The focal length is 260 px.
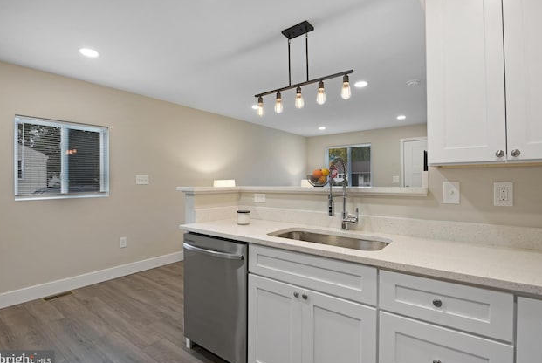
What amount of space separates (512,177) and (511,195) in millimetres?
97

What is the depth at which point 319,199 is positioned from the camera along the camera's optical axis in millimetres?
2006

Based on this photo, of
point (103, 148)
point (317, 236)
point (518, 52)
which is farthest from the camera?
point (103, 148)

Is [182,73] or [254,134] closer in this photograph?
[182,73]

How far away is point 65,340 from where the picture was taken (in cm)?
210

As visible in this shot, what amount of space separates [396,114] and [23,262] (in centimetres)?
596

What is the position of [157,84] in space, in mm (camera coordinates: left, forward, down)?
(1460, 3416, -1252)

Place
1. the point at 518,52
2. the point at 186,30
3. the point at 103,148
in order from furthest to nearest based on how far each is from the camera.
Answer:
the point at 103,148 → the point at 186,30 → the point at 518,52

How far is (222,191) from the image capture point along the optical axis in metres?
2.35

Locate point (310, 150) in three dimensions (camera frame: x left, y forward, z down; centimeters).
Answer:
(-114, 764, -90)

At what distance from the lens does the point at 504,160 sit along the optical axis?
1.18 m

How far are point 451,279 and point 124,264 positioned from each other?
379 cm

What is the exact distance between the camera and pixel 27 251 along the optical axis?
2.85m

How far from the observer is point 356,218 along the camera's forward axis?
1.74 m

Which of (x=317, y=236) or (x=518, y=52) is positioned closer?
(x=518, y=52)

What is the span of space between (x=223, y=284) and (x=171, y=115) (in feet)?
10.7

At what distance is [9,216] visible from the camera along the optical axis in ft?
9.02

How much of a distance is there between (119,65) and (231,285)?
8.69 feet

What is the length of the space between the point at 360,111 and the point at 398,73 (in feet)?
5.62

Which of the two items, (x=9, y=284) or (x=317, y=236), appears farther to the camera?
(x=9, y=284)

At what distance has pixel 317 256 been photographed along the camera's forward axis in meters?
1.35

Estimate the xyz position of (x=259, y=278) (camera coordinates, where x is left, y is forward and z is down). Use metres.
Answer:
(0.07, 1.58, 0.58)

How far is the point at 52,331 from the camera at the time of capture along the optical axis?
2236 millimetres
